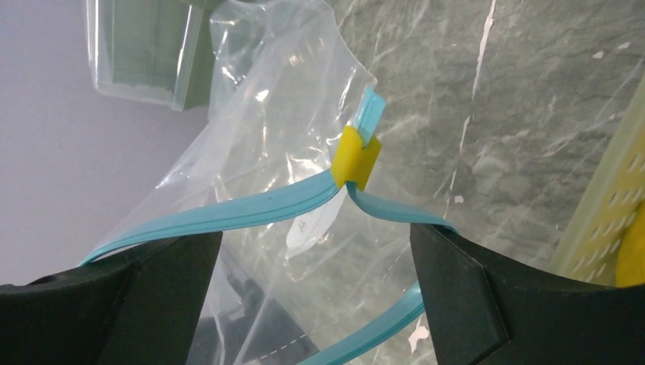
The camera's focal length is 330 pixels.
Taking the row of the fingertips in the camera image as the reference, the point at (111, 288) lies below it.
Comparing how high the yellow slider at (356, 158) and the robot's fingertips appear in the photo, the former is higher.
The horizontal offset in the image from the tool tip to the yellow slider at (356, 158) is 1.5 centimeters right.
